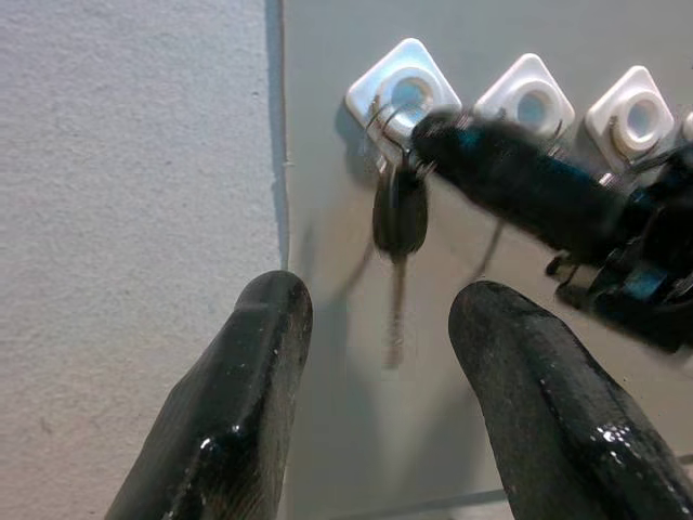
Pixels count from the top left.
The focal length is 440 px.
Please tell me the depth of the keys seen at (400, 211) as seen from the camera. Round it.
16 centimetres.
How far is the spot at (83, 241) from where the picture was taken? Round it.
17 centimetres.
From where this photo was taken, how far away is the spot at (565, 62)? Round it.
20 centimetres.
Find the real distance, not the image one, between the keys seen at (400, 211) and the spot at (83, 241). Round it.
12 centimetres.
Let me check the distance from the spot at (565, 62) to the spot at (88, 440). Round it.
27 centimetres.
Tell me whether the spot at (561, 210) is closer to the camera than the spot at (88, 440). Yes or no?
Yes.
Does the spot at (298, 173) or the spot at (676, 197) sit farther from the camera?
The spot at (298, 173).
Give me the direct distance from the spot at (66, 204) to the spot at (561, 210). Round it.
18 centimetres.
